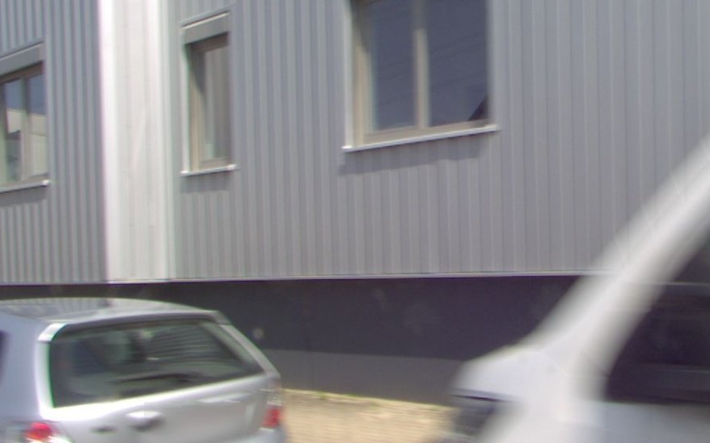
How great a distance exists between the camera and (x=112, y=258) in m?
10.3

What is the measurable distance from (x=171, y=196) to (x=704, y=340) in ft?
31.5

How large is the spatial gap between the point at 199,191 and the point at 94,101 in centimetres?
169

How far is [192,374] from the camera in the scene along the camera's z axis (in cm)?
432

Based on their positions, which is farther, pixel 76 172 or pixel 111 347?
pixel 76 172

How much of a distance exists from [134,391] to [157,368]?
66 cm

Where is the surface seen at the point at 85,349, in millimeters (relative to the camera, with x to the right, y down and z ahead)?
(-1703, 815, 5400)

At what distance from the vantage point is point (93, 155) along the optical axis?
417 inches

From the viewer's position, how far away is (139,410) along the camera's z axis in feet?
12.9

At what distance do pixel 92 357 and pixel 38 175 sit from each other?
712 centimetres

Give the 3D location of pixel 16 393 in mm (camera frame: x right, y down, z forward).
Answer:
(-1536, 782, 3905)

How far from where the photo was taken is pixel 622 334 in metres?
1.82

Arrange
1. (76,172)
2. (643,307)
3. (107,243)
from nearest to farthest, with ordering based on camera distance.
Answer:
(643,307) < (107,243) < (76,172)

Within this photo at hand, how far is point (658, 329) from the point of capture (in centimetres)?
170

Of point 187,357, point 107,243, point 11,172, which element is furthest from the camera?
point 11,172

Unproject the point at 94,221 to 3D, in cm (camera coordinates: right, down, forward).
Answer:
(-315, 4, 1049)

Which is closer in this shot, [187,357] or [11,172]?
[187,357]

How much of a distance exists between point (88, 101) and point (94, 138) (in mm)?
461

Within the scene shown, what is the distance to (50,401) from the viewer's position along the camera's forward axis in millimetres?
3811

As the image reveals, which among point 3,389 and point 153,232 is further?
point 153,232

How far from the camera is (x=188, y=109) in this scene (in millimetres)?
10573

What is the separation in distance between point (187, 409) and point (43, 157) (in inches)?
393

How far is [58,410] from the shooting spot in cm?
380
